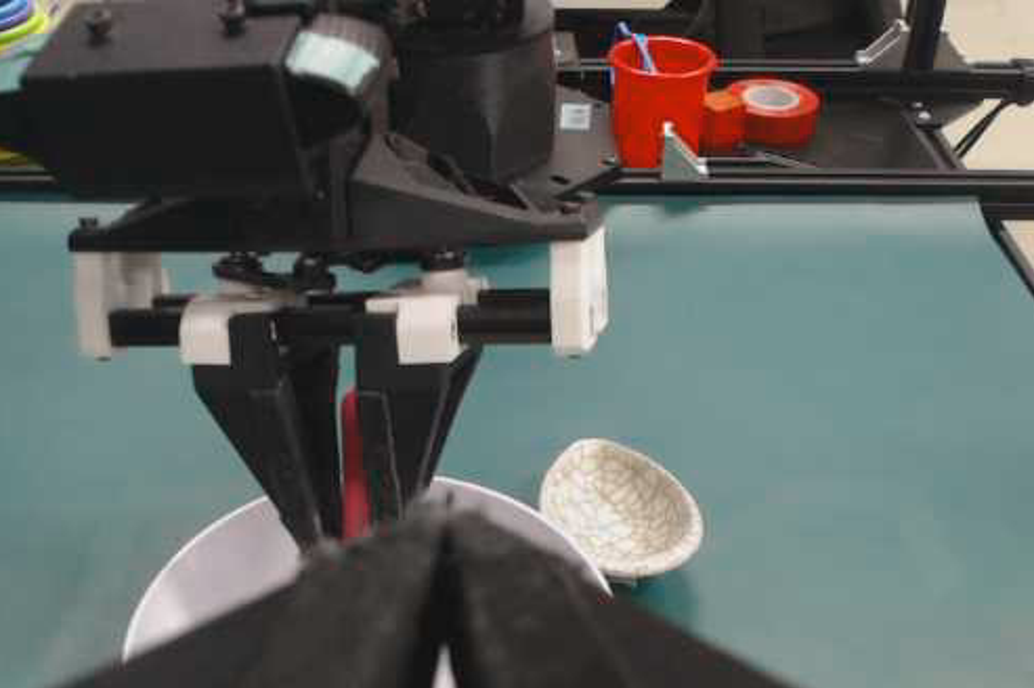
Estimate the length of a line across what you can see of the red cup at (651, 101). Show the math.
Real size ≈ 5.1 cm
Opposite edges: (613, 101), (703, 101)
Apparent size = 703 - 613 = 90 px
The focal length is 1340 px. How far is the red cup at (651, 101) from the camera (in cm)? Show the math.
Distance from the camera = focal length * real size / apparent size = 1340 * 5.1 / 90 = 75.9 cm
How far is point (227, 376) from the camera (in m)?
0.316
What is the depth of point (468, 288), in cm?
32.2
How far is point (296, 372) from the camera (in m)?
0.328
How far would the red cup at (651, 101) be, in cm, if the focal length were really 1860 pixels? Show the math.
Distance from the camera = focal length * real size / apparent size = 1860 * 5.1 / 90 = 105.4 cm
